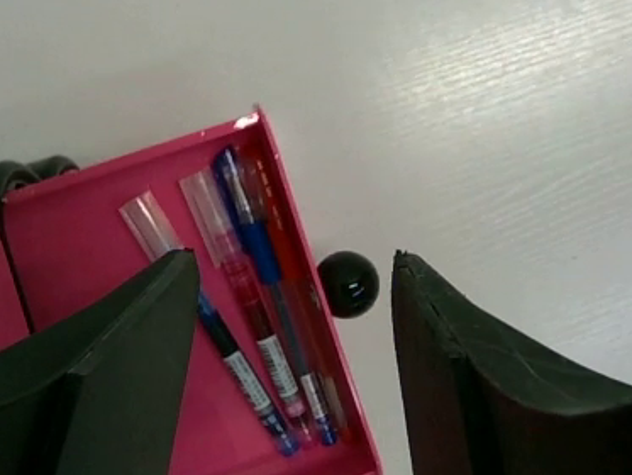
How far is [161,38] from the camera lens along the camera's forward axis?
1.163 ft

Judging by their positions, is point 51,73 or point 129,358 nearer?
point 129,358

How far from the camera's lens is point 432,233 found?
14.77 inches

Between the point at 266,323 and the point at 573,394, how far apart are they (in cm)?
24.6

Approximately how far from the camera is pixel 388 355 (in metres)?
0.386

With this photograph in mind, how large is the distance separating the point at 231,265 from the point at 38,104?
152mm

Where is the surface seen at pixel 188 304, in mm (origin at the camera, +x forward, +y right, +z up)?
(140, -26, -14)

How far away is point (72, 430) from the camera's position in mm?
77

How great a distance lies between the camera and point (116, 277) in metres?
0.301

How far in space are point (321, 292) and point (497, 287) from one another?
0.146 m

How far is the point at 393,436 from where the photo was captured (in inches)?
15.50

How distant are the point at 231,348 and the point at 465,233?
15.0 centimetres

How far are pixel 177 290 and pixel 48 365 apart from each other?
0.150 ft

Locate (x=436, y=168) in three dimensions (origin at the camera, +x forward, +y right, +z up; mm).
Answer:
(369, 67, 39)

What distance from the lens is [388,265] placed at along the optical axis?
1.238 ft

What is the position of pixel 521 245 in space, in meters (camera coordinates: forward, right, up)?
(0.377, 0.116, -0.004)

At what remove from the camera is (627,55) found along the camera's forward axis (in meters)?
0.362

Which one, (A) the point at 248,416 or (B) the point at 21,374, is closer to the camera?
(B) the point at 21,374

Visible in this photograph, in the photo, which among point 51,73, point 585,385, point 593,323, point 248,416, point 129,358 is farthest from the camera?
point 593,323

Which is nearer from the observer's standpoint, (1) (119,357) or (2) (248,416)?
(1) (119,357)

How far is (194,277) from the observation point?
0.148 meters

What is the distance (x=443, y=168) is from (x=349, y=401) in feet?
0.476

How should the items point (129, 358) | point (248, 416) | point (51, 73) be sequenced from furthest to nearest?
point (51, 73)
point (248, 416)
point (129, 358)
